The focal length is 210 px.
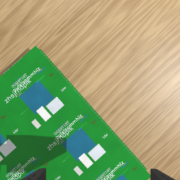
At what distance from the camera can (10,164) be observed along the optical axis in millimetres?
241

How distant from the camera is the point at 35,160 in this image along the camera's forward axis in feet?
0.79

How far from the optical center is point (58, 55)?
25.9 cm

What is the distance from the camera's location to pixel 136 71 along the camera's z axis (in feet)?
0.85

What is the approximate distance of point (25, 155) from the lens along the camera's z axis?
0.789ft

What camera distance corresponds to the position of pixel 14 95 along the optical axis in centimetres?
23.9

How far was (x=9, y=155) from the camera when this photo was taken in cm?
24.1

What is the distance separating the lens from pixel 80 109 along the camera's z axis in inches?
9.37
